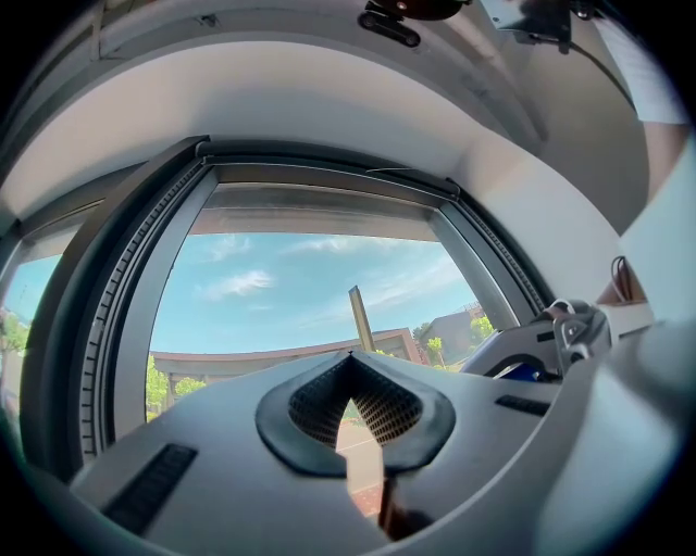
The distance from the camera to the surface at [235, 169] comes out to 0.306 metres.
Measured from the camera, the surface at [433, 204] is 0.569 metres away.
From the viewpoint of this photo, the surface at [338, 125] is 0.364 metres away.
The distance from the camera to the surface at [413, 227] comes out to 0.659 metres.
Comparing how far the surface at [214, 168] and the surface at [474, 276] are from the camera, the nearer is the surface at [214, 168].
The depth at the surface at [368, 187] is 0.449 metres.
